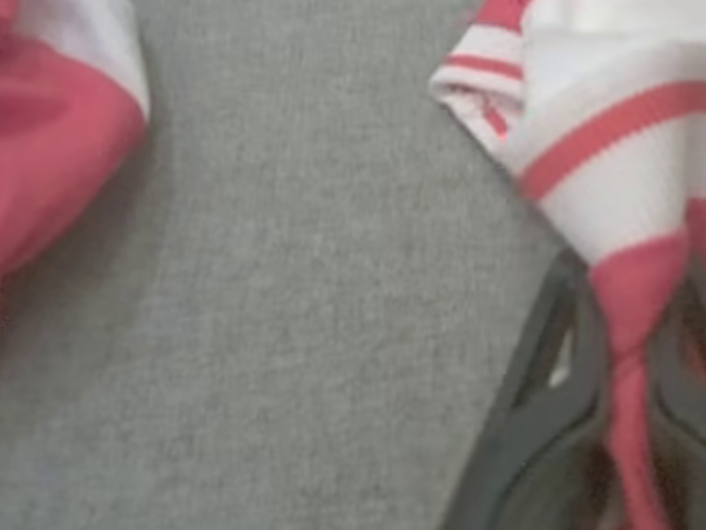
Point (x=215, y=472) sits 163 millimeters from the camera.
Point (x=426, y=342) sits 169 millimeters from the camera.
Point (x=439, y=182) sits 192 millimeters from the camera.
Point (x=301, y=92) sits 218 millimeters from the camera.
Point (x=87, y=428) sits 174 millimeters from the camera.
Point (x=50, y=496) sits 168 millimeters from the camera.
